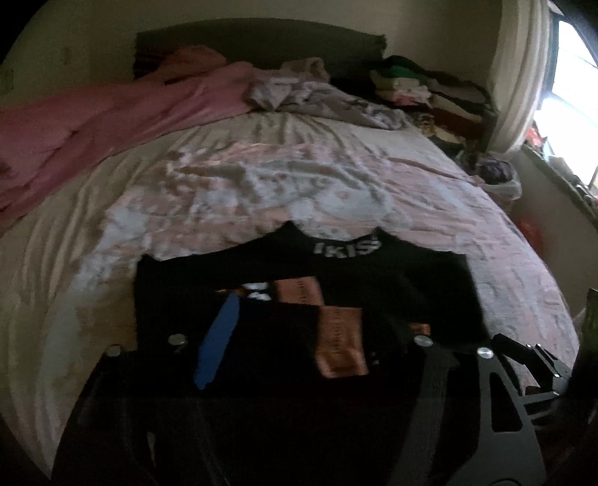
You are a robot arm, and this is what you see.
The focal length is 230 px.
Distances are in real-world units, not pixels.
- pixel 244,117 / pixel 253,42 distance: 45.8 inches
- Euclidean distance pixel 432,237 to pixel 213,182: 15.1 inches
- distance camera to pixel 213,182: 14.4 inches
- nearest to cam (pixel 188,172|pixel 253,42): pixel 188,172
